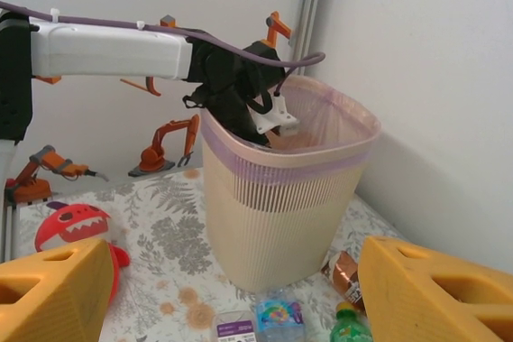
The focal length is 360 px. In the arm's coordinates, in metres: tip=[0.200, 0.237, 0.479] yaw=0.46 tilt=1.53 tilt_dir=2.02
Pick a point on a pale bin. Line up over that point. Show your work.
Pale bin: at (278, 200)
Where the gripper would land: below the image
Offset right in the image ~ 0.086 m
Offset up in the image ~ 0.310 m
Image right, in the arm's axes = (cos(yaw), sin(yaw)) = (cos(0.46), sin(0.46)) = (0.896, 0.444)
Image up, in the arm's axes = (-sin(yaw), cos(yaw)) = (-0.444, 0.896)
Move = offset right * image right + offset up * image up = 0.086 * (0.896, 0.444) + 0.310 * (-0.444, 0.896) = (-0.061, 0.316) m
Goal = tip + move = (0.200, 0.237) + (-0.061, 0.316) = (0.139, 0.553) m
Length of the move = sqrt((-0.061)**2 + 0.316**2) = 0.322 m
Lined up to begin with (within 0.02 m)? 0.322 >= 0.02, so no
